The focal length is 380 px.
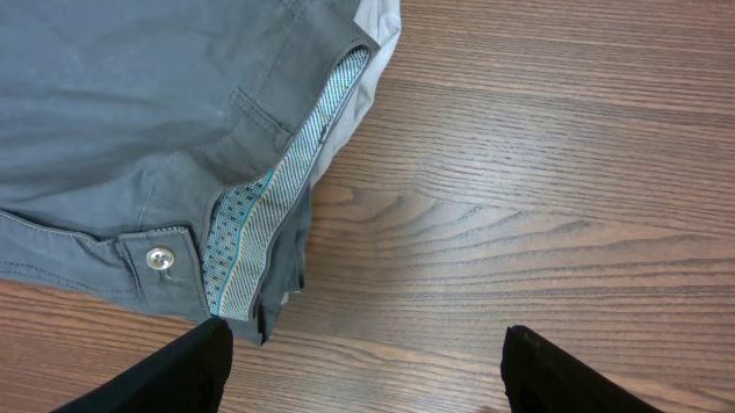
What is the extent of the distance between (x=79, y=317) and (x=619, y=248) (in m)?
0.450

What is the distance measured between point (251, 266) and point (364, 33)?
16.1 cm

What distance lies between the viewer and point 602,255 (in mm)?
292

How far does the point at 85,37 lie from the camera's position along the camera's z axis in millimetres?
215

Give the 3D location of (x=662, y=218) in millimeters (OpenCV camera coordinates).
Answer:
(228, 9, 288)

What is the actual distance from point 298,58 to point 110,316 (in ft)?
0.914

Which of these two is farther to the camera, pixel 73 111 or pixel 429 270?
pixel 429 270

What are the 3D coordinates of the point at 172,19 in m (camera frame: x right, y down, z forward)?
(-0.111, -0.106, 0.212)

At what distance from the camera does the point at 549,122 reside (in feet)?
0.948

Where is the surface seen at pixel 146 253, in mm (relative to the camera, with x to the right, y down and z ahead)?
(-128, 27, 217)

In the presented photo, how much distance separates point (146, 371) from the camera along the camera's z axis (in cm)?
6.6

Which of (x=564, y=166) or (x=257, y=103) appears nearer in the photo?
(x=257, y=103)

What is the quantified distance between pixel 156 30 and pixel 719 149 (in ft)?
1.305

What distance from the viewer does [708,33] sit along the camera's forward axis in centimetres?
27.8

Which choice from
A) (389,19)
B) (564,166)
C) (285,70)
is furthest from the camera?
(564,166)

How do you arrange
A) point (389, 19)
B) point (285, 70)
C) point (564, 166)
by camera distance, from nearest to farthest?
point (285, 70) < point (389, 19) < point (564, 166)

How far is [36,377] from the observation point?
0.328 m

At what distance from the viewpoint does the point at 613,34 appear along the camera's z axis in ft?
0.925

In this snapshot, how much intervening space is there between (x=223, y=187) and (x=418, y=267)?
16.6cm

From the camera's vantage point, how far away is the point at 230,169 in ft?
0.703

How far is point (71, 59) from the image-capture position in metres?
0.218

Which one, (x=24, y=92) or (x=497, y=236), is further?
(x=497, y=236)

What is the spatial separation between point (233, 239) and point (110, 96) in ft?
0.369
